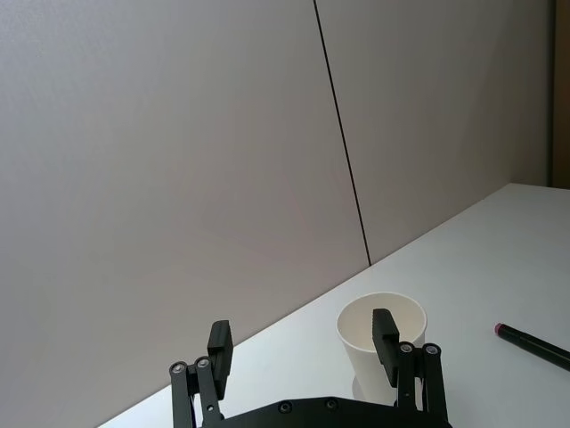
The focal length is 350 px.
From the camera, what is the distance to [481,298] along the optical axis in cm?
48.2

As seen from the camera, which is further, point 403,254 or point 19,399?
point 403,254

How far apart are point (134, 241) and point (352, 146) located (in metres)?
0.344

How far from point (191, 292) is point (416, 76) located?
0.490 metres

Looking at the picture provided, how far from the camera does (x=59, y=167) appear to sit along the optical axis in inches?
14.96

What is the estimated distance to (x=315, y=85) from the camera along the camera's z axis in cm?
50.1

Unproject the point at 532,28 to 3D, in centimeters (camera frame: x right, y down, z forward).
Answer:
(48.0, -35.2, 67.8)

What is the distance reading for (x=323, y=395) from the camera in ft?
1.330

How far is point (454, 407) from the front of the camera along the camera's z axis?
0.353 metres

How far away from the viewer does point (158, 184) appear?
1.414ft

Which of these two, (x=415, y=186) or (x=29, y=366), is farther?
(x=415, y=186)

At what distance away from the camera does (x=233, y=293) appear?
0.508 m

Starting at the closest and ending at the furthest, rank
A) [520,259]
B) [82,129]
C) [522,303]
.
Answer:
[82,129] → [522,303] → [520,259]

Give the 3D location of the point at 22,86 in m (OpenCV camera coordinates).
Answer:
(-0.266, -0.124, 0.352)

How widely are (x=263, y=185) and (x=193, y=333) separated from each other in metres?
0.230

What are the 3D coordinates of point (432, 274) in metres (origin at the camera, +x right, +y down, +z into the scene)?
(0.232, 0.103, 0.554)

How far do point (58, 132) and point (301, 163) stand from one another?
304 mm

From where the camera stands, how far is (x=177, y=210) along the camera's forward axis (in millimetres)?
449

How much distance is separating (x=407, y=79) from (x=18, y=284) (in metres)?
0.607

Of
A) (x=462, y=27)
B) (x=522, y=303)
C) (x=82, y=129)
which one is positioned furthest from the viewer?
(x=462, y=27)

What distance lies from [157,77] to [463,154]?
562mm

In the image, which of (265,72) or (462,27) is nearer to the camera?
(265,72)

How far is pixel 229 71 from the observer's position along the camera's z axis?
17.43 inches
